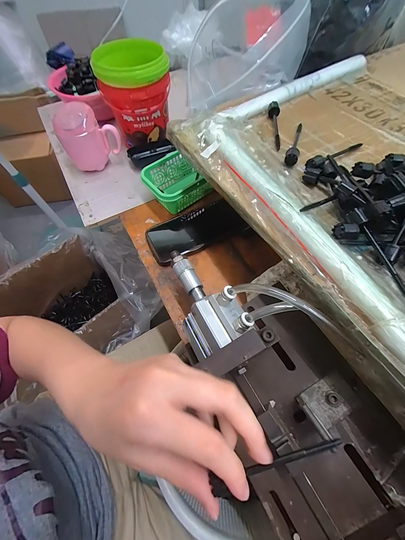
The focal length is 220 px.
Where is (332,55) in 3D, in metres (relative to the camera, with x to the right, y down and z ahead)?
(0.232, -0.383, 0.394)

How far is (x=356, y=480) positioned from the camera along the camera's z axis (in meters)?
0.196

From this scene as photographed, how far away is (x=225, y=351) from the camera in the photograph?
0.646 ft

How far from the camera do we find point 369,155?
0.266 m

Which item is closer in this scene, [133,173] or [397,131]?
[397,131]

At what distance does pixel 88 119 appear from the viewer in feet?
1.326

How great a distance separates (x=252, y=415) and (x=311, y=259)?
0.131m

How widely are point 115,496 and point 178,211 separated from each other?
0.441 metres

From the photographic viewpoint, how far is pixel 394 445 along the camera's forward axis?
19.6cm

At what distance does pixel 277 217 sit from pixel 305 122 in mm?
184

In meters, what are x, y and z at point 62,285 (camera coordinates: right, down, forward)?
(-0.519, 0.057, 0.816)

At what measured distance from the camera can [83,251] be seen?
2.357ft

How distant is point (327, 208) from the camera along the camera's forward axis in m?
0.229

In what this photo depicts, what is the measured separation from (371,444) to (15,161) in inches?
64.77

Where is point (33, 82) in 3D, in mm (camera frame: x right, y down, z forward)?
(-833, -929, 1090)

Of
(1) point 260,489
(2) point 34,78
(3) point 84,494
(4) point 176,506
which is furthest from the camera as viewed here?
(2) point 34,78

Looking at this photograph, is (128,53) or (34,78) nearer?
(128,53)

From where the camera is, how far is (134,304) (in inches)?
22.51

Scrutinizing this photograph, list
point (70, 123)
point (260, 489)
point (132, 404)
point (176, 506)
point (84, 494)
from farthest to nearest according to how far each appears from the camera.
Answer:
point (70, 123) → point (176, 506) → point (84, 494) → point (260, 489) → point (132, 404)

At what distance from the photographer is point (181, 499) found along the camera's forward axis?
14.52 inches

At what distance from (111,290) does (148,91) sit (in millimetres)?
663

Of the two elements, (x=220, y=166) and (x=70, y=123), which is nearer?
(x=220, y=166)

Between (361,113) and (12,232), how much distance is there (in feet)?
6.070
